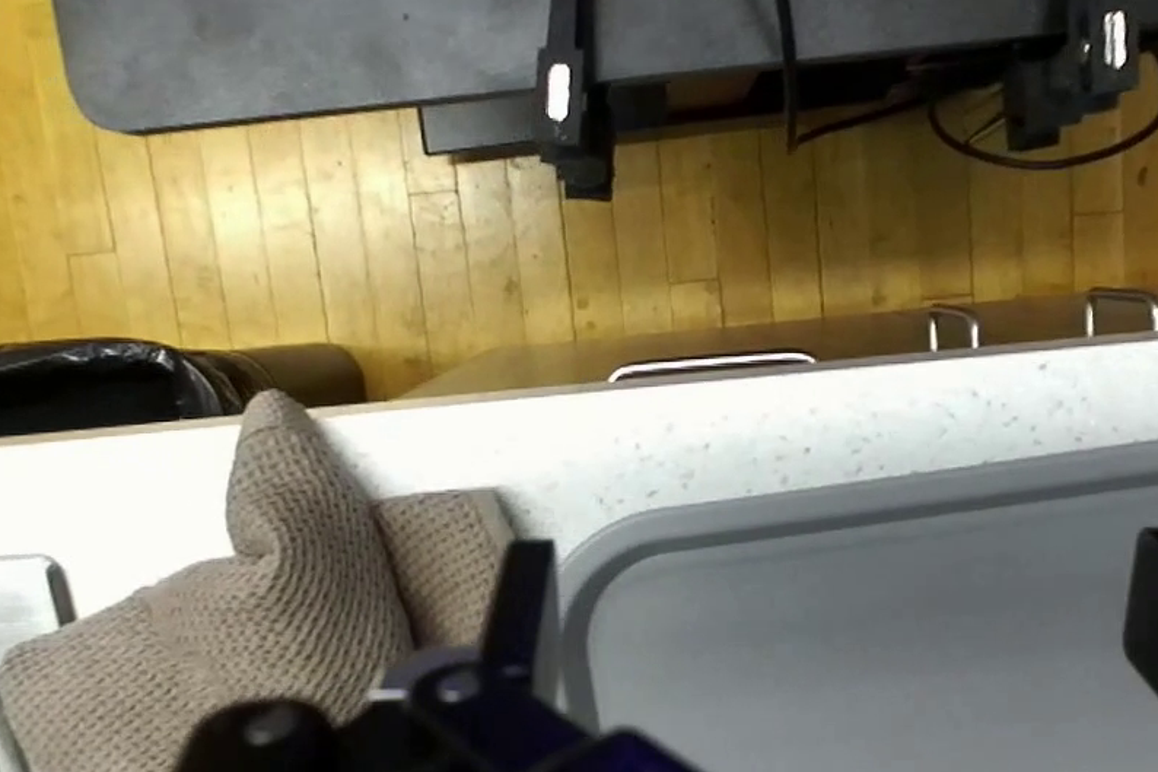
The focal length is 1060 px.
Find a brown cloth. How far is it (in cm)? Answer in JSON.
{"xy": [274, 623], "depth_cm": 35.2}
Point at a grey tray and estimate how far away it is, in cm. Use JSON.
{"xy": [850, 638], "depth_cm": 40.8}
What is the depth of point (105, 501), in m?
0.408
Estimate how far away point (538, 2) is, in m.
0.413
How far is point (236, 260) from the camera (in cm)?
125.9
